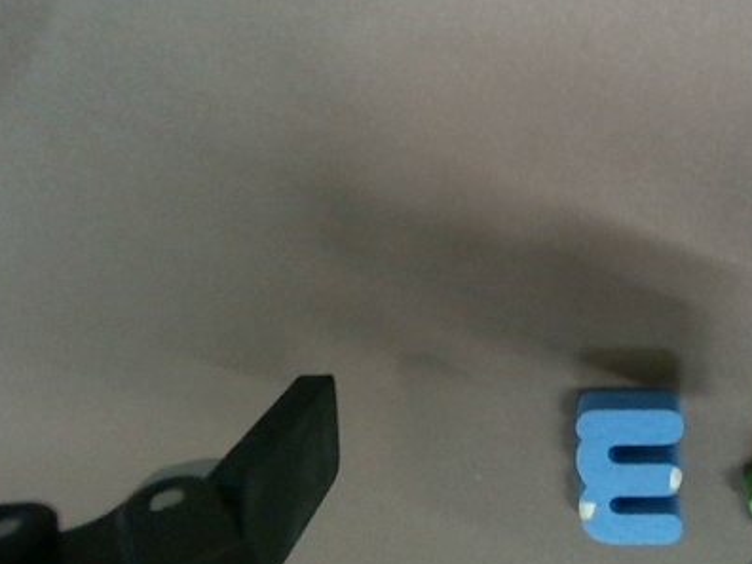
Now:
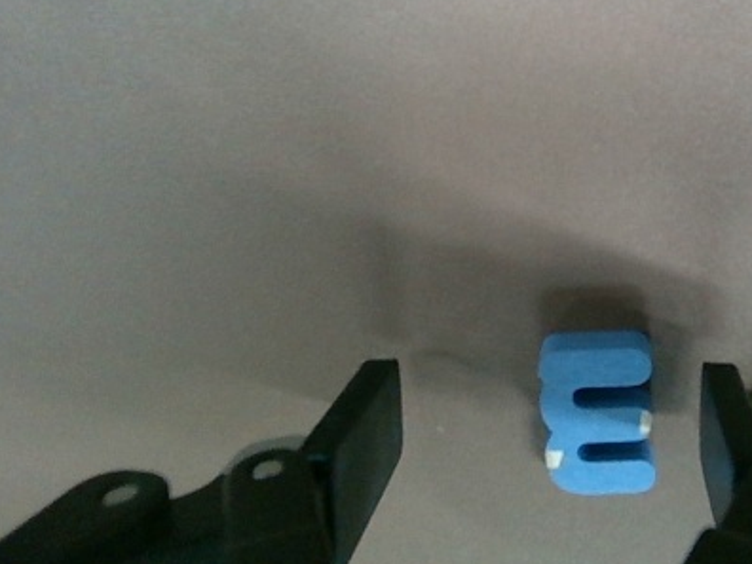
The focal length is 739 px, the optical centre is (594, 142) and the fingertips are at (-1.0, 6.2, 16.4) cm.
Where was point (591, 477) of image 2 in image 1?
[621, 528]
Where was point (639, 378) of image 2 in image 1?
[671, 438]
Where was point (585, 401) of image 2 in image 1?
[619, 457]
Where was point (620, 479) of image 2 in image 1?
[648, 531]
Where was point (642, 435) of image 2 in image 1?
[672, 491]
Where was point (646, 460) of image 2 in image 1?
[674, 514]
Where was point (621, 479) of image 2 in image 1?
[650, 531]
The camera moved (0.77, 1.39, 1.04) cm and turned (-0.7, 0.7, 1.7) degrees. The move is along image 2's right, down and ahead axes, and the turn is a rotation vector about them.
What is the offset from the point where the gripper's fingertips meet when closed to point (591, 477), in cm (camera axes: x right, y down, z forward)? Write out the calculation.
In image 1: (621, 528)
Lens distortion: small
With the camera's turn undone = (621, 528) rotated by (0.7, -0.7, -1.7) degrees = (623, 516)
Shift in y = 516 - 477 = 39 px
Pixels from centre = 516 - 142 = 374 px
Depth = (focal length × move down - pixels from centre × move ahead) / shift = (739 × 1.39 - 374 × 1.04) / 39 = (1027.21 - 388.96) / 39 = 638.25 / 39 = 16.4 cm
Right of the camera = (x - centre x) × depth / focal length = (591 - 594) × 16.4 / 739 = -0.1 cm
Down from the camera = (y - centre y) × depth / focal length = (477 - 142) × 16.4 / 739 = 7.4 cm
Offset = (right, down, depth) - fingertips = (-0.1, 7.4, 16.4) - (-1.0, 6.2, 16.4) = (0.9, 1.2, 0.0) cm
Between the fingers? maybe
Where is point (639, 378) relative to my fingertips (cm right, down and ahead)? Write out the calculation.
In image 1: (671, 438)
Lens distortion: small
With the camera's turn undone = (671, 438) rotated by (0.7, -0.7, -1.7) degrees = (670, 425)
Shift in y = 425 - 378 = 47 px
Pixels from centre = 425 - 142 = 283 px
Depth = (focal length × move down - pixels from centre × move ahead) / shift = (739 × 1.39 - 283 × 1.04) / 47 = (1027.21 - 294.32) / 47 = 732.89 / 47 = 15.6 cm
Right of the camera = (x - centre x) × depth / focal length = (639 - 594) × 15.6 / 739 = 0.9 cm
Down from the camera = (y - centre y) × depth / focal length = (378 - 142) × 15.6 / 739 = 5.0 cm
Offset = (right, down, depth) - fingertips = (0.9, 5.0, 15.6) - (-1.0, 6.2, 16.4) = (1.9, -1.2, -0.8) cm
Between the fingers? maybe
